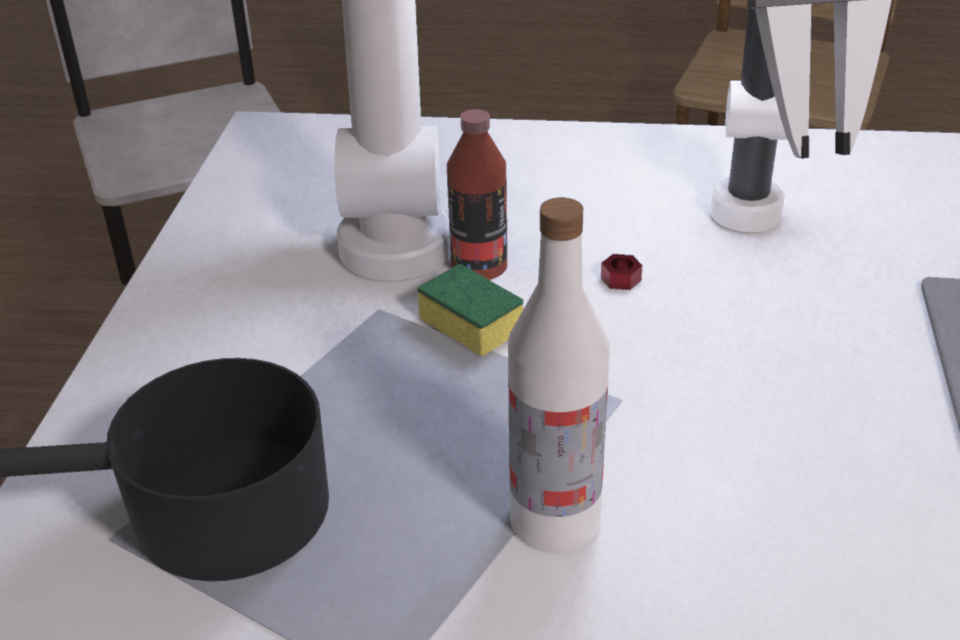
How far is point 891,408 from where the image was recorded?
3.514ft

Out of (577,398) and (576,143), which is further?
(576,143)

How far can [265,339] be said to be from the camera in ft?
3.869

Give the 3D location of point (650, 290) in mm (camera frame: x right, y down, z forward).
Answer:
(182, -31, 1232)

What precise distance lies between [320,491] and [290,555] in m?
0.056

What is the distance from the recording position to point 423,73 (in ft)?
12.582

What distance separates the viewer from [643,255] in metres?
1.286

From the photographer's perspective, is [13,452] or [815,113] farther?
[815,113]

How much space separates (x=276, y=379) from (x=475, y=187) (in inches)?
12.40

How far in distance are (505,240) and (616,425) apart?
0.909 feet

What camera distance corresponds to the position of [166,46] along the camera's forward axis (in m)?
2.605

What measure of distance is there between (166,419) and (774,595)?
0.527 metres

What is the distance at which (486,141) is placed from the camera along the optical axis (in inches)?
46.30

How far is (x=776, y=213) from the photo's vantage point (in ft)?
4.294

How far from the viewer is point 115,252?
282.5 cm

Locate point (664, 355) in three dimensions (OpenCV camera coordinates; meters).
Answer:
(0.182, 0.035, 1.142)

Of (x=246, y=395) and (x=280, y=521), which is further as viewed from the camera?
(x=246, y=395)
